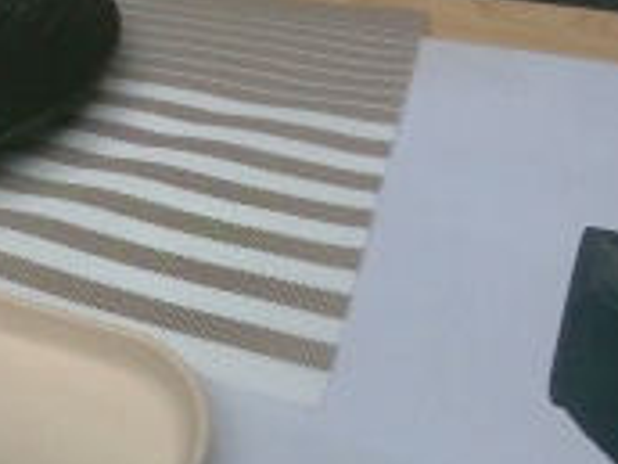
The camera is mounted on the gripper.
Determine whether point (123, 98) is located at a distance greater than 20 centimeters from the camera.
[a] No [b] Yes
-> b
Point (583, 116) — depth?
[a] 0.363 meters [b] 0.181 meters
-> a
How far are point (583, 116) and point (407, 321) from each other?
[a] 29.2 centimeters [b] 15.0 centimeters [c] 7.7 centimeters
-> b
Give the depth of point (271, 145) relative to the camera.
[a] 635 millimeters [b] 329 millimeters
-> b
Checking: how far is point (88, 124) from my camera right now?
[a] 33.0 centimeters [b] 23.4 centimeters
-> a
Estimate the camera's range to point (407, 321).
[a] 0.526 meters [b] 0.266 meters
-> b
